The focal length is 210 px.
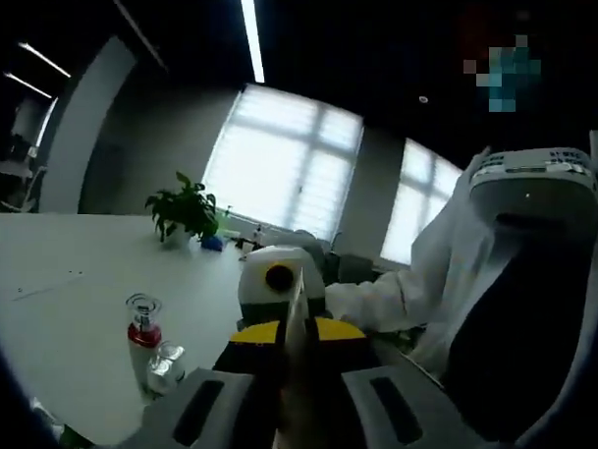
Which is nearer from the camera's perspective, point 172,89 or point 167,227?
point 167,227

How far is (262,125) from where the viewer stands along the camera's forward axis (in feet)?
8.171

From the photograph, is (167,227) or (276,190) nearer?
(167,227)

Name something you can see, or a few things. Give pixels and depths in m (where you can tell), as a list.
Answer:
- white worktop (67, 284)
- potted plant (185, 211): 0.847 m
- small bottle (142, 340): 0.151 m

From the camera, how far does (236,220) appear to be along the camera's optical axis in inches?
94.65

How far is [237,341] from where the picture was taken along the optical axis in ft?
0.270

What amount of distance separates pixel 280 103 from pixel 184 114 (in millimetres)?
1375

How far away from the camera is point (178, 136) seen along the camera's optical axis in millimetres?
2308

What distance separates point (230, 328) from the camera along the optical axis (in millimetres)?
448

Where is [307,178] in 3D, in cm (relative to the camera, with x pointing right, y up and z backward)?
(11.0, 57.3, -255.6)

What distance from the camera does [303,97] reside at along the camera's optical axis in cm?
253.7

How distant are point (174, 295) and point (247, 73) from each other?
3.013 m

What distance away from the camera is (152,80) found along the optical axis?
221.8cm

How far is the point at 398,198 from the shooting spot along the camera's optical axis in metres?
2.610

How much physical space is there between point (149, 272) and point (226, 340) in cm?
37.0

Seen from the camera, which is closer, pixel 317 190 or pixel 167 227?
pixel 167 227

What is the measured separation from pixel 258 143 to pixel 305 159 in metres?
0.636

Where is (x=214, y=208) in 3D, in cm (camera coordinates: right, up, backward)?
(-44.7, 8.3, -104.3)
